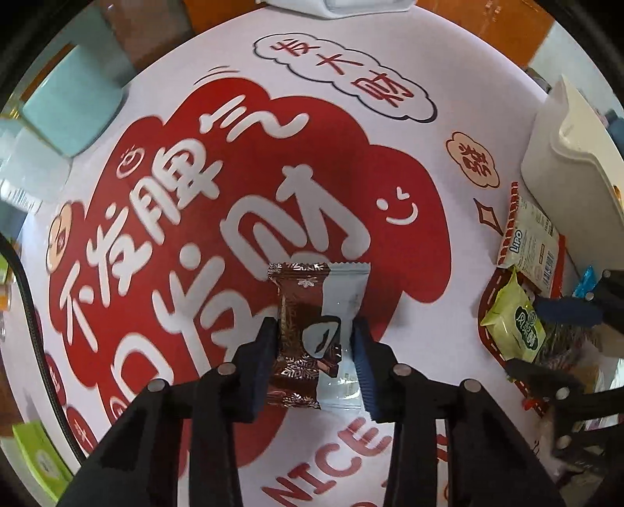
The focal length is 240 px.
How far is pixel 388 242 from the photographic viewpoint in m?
0.134

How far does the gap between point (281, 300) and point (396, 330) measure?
6.5 cm

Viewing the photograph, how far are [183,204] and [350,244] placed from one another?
0.112 meters

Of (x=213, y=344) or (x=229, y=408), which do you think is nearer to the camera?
(x=229, y=408)

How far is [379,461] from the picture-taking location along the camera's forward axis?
4.22 inches

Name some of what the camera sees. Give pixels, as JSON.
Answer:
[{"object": "teal container", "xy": [74, 105]}, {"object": "green packet", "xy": [514, 327]}]

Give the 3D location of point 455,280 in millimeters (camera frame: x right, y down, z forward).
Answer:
(89, 10, 128)

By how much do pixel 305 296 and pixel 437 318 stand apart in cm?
8.0

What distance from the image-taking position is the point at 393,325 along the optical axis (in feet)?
0.409

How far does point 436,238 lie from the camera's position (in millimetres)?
134

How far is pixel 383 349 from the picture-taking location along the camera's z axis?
0.299ft

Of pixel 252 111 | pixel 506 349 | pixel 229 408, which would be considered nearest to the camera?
pixel 229 408

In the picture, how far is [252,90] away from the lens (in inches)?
6.37

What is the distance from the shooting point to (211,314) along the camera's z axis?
5.01 inches

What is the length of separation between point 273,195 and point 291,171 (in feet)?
0.066

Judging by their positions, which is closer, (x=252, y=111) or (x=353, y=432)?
(x=353, y=432)

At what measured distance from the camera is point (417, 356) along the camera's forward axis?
0.121 m

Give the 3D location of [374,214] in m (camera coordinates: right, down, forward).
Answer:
(0.038, -0.029, 0.137)
